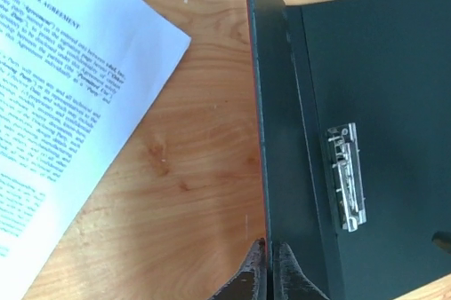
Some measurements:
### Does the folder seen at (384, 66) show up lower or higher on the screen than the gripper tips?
Higher

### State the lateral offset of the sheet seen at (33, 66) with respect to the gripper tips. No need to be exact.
Left 161 mm

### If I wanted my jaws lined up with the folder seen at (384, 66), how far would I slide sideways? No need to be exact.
Right 100 mm

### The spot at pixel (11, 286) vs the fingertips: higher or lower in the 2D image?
Lower

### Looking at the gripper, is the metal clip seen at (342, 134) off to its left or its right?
Right

